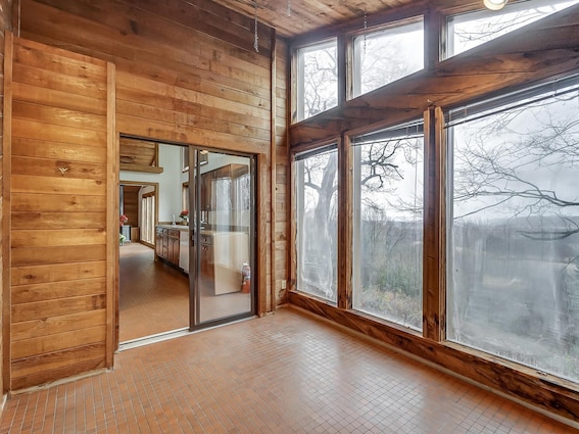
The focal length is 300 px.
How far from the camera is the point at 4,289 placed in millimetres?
2170

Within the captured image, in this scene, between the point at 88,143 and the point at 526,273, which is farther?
the point at 88,143

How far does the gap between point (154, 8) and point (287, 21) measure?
143 centimetres

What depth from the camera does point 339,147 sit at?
10.9ft

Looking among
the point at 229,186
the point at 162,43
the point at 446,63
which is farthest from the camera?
the point at 229,186

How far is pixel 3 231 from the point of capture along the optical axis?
216 cm

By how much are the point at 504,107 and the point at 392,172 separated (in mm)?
1012

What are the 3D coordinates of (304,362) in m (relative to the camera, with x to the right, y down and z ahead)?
(0.14, 1.26, 2.59)

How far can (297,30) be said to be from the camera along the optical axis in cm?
368

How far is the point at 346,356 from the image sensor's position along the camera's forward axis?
268 centimetres

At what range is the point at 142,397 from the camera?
214cm

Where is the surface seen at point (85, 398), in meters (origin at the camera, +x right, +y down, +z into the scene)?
(-1.43, 1.28, 2.15)

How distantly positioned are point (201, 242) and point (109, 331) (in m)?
1.20

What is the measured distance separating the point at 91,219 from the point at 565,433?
3.57 m

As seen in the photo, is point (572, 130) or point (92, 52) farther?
point (92, 52)

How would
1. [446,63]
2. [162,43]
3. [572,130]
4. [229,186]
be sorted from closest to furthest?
1. [572,130]
2. [446,63]
3. [162,43]
4. [229,186]

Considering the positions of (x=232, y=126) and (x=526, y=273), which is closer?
(x=526, y=273)

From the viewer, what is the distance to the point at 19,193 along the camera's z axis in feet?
7.40

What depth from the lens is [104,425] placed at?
6.13ft

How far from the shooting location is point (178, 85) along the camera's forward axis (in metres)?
3.08

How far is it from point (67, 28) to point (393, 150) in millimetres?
3017

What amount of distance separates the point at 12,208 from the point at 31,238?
24 centimetres

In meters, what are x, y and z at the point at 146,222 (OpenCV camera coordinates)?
(-5.42, 0.19, 11.56)
